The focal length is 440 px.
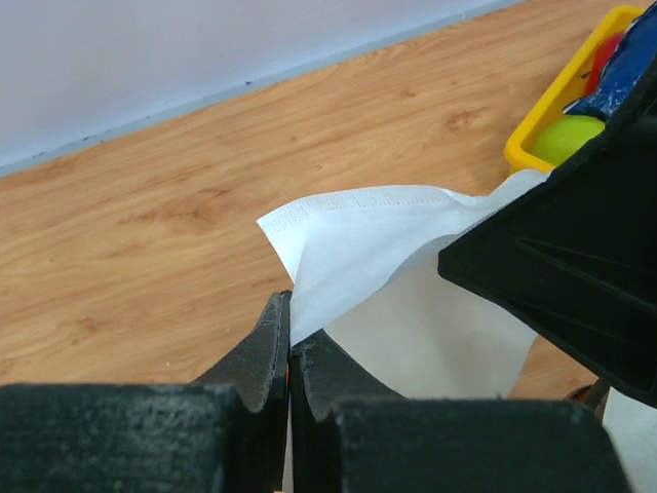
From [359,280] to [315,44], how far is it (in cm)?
50.9

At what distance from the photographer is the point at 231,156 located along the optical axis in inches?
20.32

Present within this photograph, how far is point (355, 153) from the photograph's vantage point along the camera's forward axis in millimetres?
507

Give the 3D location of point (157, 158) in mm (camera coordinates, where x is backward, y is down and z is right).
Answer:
(-523, -106, -207)

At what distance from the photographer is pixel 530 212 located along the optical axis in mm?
130

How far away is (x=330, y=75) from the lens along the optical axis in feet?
1.860

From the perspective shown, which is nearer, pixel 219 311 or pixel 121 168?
pixel 219 311

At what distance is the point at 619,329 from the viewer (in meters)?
0.119

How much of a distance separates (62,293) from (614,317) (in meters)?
0.484

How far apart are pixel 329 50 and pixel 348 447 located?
24.32 inches

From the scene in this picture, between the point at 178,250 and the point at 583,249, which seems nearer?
the point at 583,249

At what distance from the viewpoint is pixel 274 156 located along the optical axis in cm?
51.2

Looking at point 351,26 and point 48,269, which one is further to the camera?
point 351,26

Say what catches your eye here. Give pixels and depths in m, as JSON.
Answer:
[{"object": "rectangular yellow plastic tray", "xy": [557, 104], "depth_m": 0.452}, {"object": "thin white paper coffee filter", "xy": [384, 231], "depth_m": 0.155}]

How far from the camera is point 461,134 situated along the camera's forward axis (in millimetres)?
511

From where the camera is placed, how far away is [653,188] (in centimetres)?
10.2

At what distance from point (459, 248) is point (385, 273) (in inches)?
1.18

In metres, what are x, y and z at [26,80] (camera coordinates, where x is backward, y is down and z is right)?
(-0.469, -0.186, -0.339)
